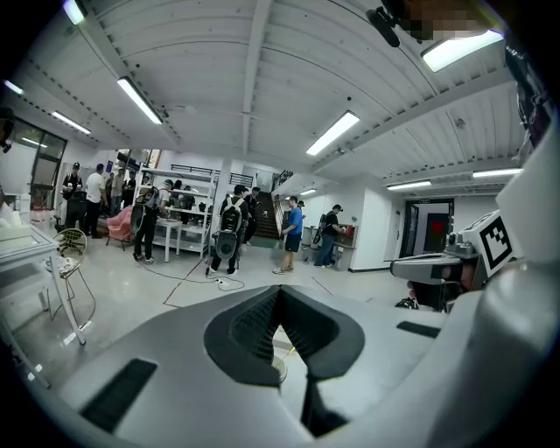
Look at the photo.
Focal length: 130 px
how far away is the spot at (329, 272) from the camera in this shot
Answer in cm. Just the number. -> 310.3
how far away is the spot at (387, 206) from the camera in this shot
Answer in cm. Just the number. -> 350.8
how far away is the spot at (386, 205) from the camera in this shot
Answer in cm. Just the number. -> 349.0
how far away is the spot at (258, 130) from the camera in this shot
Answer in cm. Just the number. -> 241.3
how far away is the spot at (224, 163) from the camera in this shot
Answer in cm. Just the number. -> 321.0
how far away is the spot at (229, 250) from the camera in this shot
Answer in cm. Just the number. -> 212.4
